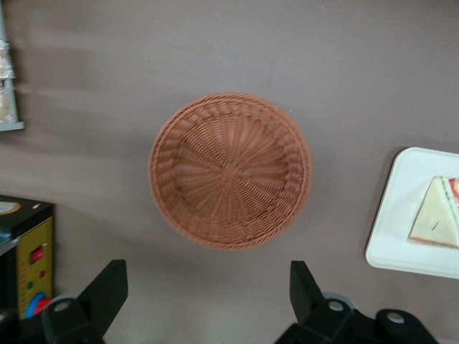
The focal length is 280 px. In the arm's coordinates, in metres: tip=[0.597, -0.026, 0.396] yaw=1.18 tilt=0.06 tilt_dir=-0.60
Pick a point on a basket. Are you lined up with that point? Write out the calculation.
Basket: at (229, 171)
Spot straight below the gripper: (226, 158)
Offset right in the image ≈ 0.007 m
Offset up in the image ≈ -0.026 m
Image right, in the arm's axes = (cos(yaw), sin(yaw)) = (cos(1.18), sin(1.18)) = (0.381, 0.925)
Image up, in the arm's axes = (-sin(yaw), cos(yaw)) = (-0.925, 0.381)
Move = offset right × image right + offset up × image up = 0.007 × (0.381, 0.925) + (-0.026) × (-0.925, 0.381) = (0.027, -0.003) m
Target = tip + move = (0.597, -0.026) + (0.027, -0.003) = (0.624, -0.029) m
Length of the move = √(0.027² + (-0.003)²) = 0.027 m
Lined up (within 0.02 m)? 0.027 ≥ 0.02, so no
